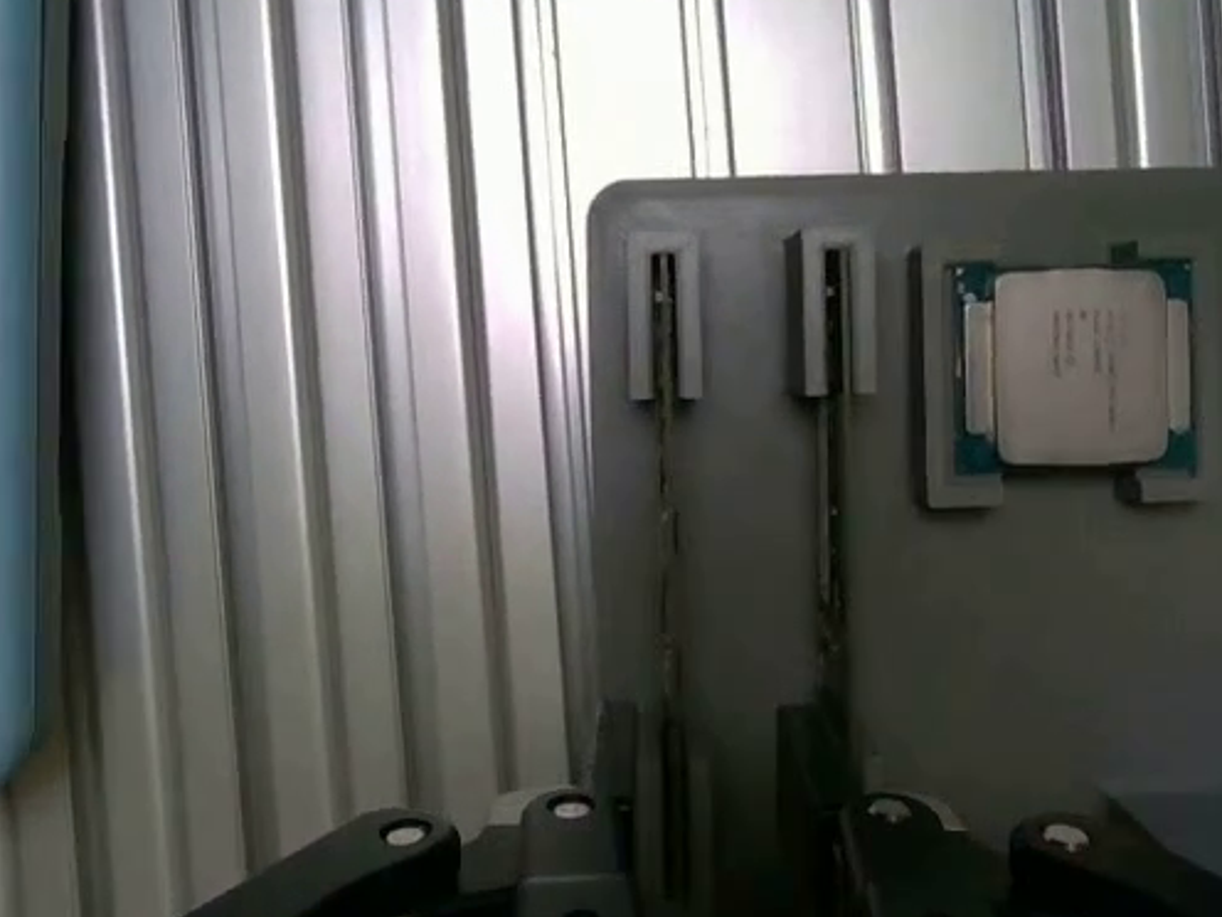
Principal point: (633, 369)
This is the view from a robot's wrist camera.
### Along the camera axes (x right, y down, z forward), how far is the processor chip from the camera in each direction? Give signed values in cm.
(9.7, 0.4, 20.8)

